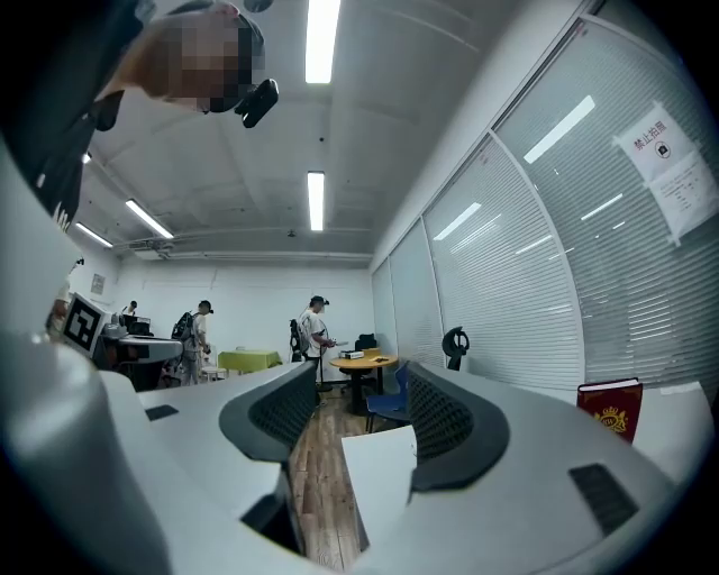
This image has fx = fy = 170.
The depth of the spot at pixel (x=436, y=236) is 155 centimeters.
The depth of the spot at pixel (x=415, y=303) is 195 centimeters.
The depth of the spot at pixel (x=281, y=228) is 291 centimeters.
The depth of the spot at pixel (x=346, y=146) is 208 centimeters.
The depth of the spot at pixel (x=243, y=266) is 345 centimeters.
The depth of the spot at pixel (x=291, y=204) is 323 centimeters.
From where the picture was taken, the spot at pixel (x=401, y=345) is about 227 centimeters away.
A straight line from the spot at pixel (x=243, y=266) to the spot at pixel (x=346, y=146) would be 326 centimeters long.
